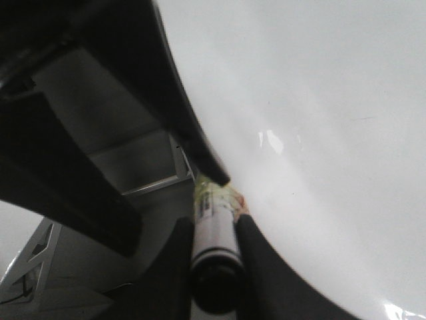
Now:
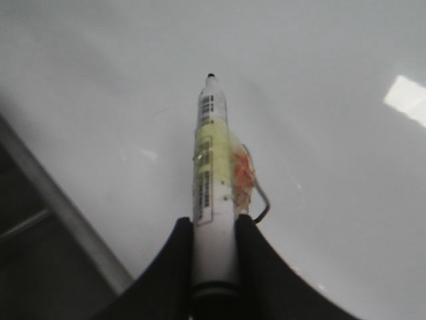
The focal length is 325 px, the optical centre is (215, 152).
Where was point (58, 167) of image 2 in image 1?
[223, 153]
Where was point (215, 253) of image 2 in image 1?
moved
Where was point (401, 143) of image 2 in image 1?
out of view
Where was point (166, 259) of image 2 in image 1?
on the gripper
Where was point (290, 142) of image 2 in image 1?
out of view
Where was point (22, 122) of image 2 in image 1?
[197, 99]
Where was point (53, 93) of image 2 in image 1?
[233, 74]
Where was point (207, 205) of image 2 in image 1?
moved
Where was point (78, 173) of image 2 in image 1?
[244, 165]
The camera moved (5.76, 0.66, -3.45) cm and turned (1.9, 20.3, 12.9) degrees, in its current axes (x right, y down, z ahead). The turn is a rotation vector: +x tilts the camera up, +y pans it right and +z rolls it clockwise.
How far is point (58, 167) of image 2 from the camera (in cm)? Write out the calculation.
Same point in image 1: (223, 153)
Lens distortion: small
With the camera's turn undone = (223, 153) rotated by (-1.9, -20.3, -12.9) degrees = (106, 176)
Disparity in x = 106 − 58 = 48 px
Pixels from centre = 106 − 215 = -109 px
Depth = (focal length × move right − pixels from centre × move ahead) / disparity = (325 × 5.76 − (-109) × (-3.45)) / 48 = (1872 − 376.05) / 48 = 1495.95 / 48 = 31.2 cm
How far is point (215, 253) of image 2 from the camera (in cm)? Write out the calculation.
Same point in image 1: it moved, so can't triangulate
Depth ≈ 9.2 cm
